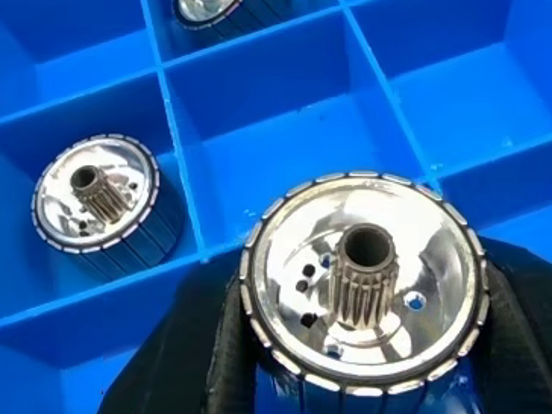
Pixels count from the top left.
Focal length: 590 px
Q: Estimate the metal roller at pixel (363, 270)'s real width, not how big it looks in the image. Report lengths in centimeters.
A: 3.6 centimeters or so.
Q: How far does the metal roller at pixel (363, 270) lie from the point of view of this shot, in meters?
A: Roughly 0.082 meters.
